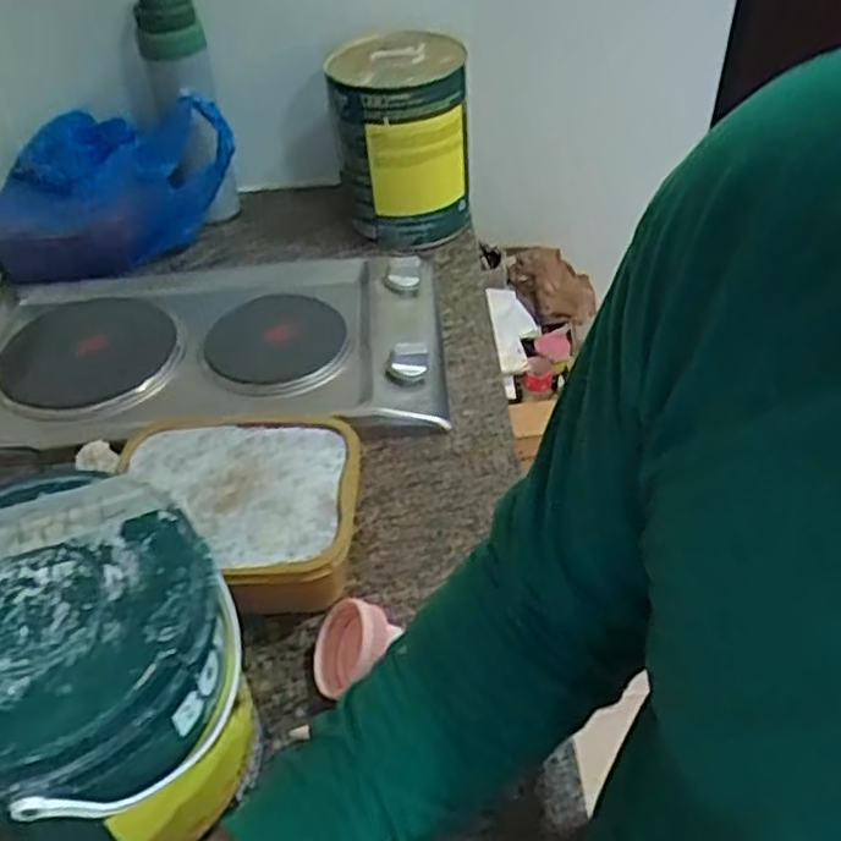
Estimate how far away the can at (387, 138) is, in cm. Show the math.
Edges: (394, 31), (400, 247)
True size ≈ 26.0 cm
Size in pixels = √((400 - 394)² + (247 - 31)²) = 216 px
Focal length ≈ 800 px
Distance from the camera = focal length · true size / size in pixels = 800 · 26.0 / 216 = 96.3 cm
